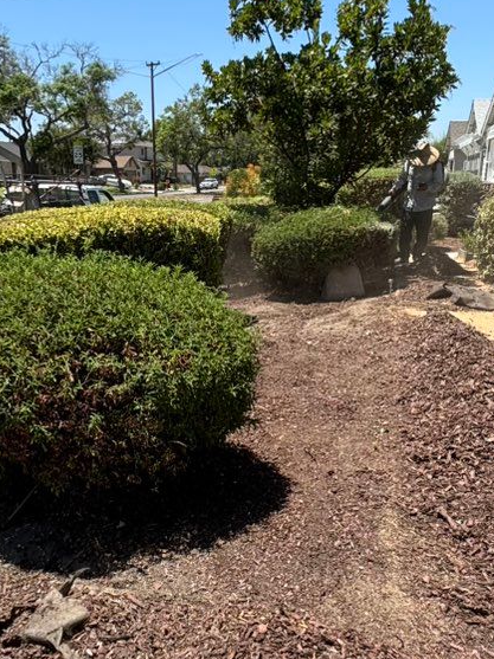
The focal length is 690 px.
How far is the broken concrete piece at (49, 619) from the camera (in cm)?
276.2
